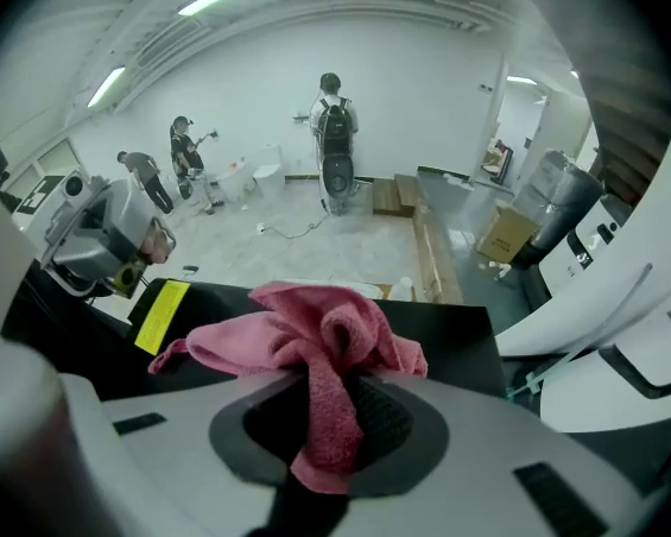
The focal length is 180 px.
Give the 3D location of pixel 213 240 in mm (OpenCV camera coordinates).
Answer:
(-1695, -404, 2192)

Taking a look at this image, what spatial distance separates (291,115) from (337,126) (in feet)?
4.814

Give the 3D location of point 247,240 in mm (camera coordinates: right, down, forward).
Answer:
(-1116, -364, 2136)

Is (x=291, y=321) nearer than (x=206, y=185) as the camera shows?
Yes

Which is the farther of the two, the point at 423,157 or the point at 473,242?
the point at 423,157

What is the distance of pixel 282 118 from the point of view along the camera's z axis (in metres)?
2.293

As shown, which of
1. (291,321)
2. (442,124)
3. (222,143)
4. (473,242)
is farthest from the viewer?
(222,143)

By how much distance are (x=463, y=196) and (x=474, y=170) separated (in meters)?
0.810

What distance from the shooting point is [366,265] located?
181.6 cm

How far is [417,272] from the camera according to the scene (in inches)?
68.12

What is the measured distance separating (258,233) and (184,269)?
3.603 ft

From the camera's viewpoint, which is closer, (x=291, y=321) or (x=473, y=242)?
(x=291, y=321)

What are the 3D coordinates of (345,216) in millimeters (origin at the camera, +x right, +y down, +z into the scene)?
(127, -685, 2331)

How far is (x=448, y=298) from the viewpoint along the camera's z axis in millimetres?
1205

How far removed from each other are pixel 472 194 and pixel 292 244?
9.030 ft

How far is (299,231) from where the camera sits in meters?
2.188

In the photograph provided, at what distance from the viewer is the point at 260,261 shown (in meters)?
1.907

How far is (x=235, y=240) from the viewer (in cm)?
215.5

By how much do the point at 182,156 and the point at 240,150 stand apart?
3.592ft

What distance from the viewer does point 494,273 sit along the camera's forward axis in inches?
52.73

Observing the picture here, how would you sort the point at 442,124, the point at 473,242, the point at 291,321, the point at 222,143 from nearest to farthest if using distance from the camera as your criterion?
the point at 291,321
the point at 473,242
the point at 442,124
the point at 222,143

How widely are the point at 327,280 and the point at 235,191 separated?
231.6cm

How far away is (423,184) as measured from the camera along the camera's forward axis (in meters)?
2.423
